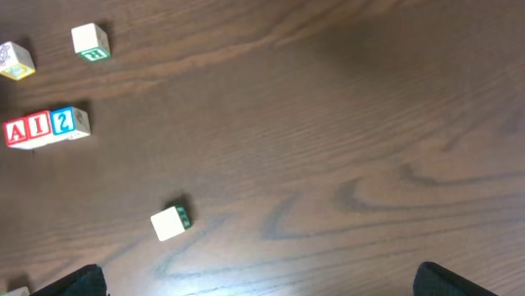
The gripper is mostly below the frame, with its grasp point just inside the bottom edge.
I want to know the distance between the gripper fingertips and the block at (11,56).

44.7 centimetres.

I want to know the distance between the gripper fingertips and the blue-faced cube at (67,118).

36.4 centimetres.

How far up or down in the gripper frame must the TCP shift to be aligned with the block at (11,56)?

4.1 centimetres up.

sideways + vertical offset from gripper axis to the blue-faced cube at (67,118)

22.1 centimetres left and 2.6 centimetres down.

